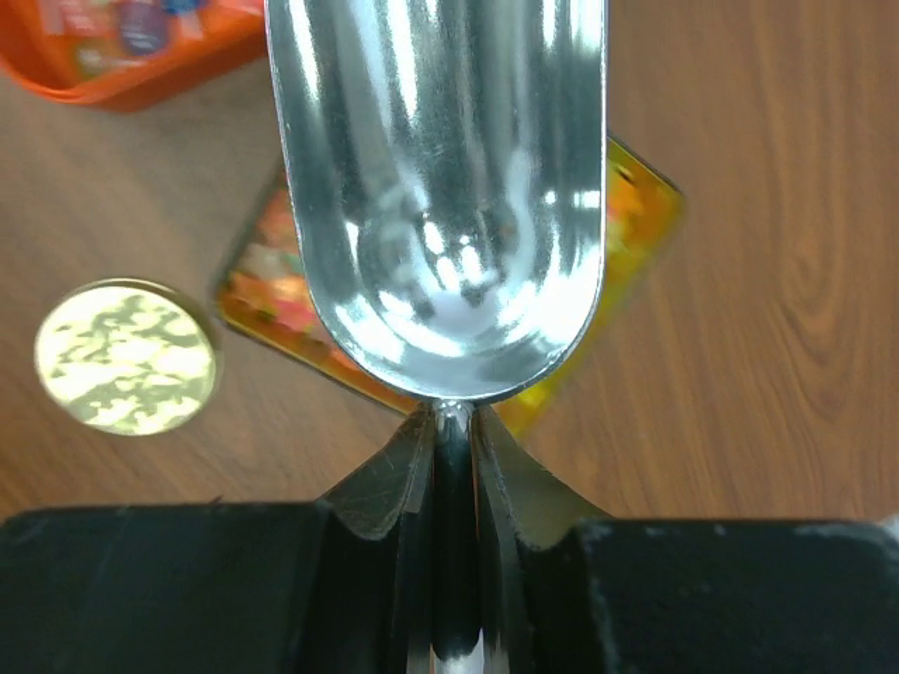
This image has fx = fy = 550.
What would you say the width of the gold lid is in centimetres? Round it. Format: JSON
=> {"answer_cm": 8}
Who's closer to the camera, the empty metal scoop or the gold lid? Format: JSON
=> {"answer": "empty metal scoop"}
